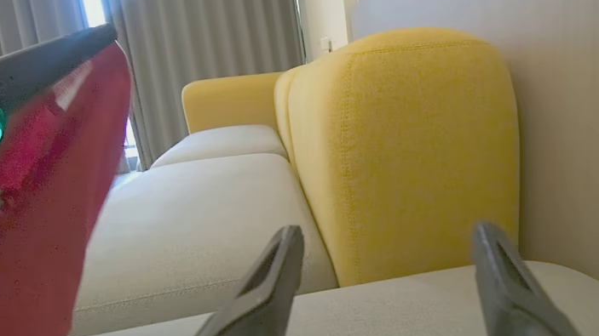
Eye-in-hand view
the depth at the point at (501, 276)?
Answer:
0.081 m
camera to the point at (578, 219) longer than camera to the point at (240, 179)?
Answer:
No
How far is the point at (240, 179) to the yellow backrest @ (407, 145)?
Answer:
0.705 m
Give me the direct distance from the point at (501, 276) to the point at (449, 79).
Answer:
0.550 m
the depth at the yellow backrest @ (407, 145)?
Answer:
0.590 m
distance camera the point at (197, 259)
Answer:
0.712 m
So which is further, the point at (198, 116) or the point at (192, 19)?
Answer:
The point at (192, 19)
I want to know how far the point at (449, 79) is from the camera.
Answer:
0.581 m
